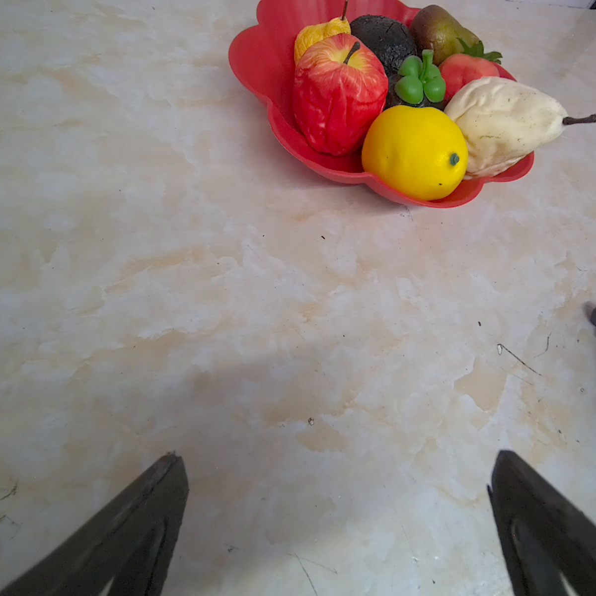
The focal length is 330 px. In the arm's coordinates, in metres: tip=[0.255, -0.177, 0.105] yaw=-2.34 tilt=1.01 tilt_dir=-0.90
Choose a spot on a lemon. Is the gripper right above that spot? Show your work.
Lemon: at (415, 152)
Spot straight below the gripper: (297, 483)
Offset right in the picture: about 0.059 m
Offset up in the picture: about 0.171 m
Picture right, in the arm's axes = (cos(yaw), sin(yaw)) = (cos(-2.34), sin(-2.34)) = (-0.696, -0.718)
Picture up, in the arm's axes = (-sin(yaw), cos(yaw)) = (0.718, -0.696)
Move = offset right * picture right + offset up * picture up = 0.059 * (-0.696, -0.718) + 0.171 * (0.718, -0.696) = (0.082, -0.161) m
Target = tip + move = (0.255, -0.177) + (0.082, -0.161) = (0.337, -0.338) m
Length of the move = sqrt(0.082^2 + (-0.161)^2) = 0.181 m
Lined up (within 0.02 m)? 0.181 >= 0.02, so no
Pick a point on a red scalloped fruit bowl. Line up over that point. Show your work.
Red scalloped fruit bowl: at (260, 51)
Spot straight below the gripper: (297, 483)
Offset right in the picture: about -0.049 m
Offset up in the picture: about 0.277 m
Picture right, in the arm's axes = (cos(yaw), sin(yaw)) = (cos(-2.34), sin(-2.34)) = (-0.696, -0.718)
Picture up, in the arm's axes = (-sin(yaw), cos(yaw)) = (0.718, -0.696)
Move = offset right * picture right + offset up * picture up = -0.049 * (-0.696, -0.718) + 0.277 * (0.718, -0.696) = (0.233, -0.158) m
Target = tip + move = (0.255, -0.177) + (0.233, -0.158) = (0.488, -0.335) m
Length of the move = sqrt(0.233^2 + (-0.158)^2) = 0.282 m
Lined up to begin with (within 0.02 m)? 0.282 >= 0.02, so no
